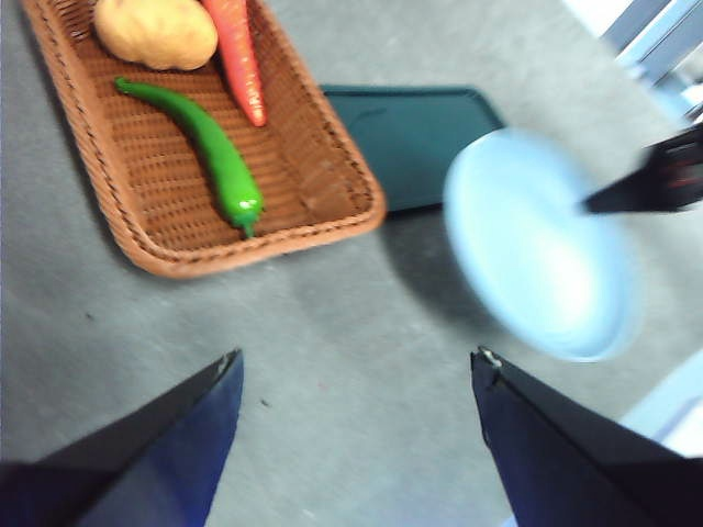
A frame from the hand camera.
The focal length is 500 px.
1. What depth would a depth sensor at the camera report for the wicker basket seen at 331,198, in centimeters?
It's about 41 centimeters away.
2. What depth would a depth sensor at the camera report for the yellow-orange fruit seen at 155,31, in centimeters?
It's about 39 centimeters away.
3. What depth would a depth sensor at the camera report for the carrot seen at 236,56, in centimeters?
It's about 43 centimeters away.
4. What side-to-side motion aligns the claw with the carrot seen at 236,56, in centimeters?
It comes to 10 centimeters to the left.
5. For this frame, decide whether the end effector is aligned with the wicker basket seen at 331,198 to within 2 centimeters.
nope
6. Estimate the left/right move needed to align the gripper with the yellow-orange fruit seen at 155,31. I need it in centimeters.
16 centimeters to the left, approximately.
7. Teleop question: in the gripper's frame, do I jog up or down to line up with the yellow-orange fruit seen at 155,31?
It's up in the gripper's frame.
